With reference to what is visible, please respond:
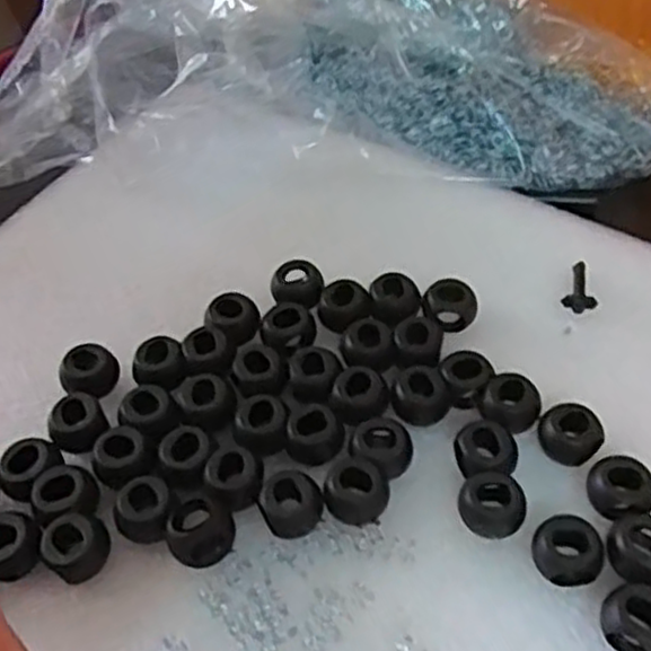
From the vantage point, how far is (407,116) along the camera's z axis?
1.069 ft

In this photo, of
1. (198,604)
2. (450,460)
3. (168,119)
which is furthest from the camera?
(168,119)

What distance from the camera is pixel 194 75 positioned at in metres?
0.298

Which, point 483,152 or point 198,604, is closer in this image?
point 198,604

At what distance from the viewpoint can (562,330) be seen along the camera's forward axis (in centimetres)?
26.4

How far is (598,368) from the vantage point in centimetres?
25.5

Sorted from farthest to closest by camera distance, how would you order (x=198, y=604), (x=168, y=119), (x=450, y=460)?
(x=168, y=119) > (x=450, y=460) > (x=198, y=604)

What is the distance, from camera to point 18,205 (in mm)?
305

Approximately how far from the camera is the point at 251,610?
0.208 meters

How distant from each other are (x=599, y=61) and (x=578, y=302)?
0.392ft

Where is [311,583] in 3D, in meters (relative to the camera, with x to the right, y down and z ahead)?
(-0.003, 0.067, 0.212)

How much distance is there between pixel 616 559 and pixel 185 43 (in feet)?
0.761

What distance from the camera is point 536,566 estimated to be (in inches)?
8.41

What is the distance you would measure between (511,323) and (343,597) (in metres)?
0.106

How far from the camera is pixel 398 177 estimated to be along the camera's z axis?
300 mm

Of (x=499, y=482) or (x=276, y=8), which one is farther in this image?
(x=276, y=8)

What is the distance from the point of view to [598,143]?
315mm

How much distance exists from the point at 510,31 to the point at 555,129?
0.149 ft

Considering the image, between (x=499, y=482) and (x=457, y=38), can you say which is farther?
(x=457, y=38)

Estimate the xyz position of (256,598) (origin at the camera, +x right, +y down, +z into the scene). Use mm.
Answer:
(-18, 70, 210)

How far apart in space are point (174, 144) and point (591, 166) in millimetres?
164

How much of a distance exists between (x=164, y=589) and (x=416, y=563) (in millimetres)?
67

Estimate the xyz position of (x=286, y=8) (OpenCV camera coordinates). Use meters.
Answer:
(-0.016, -0.126, 0.311)
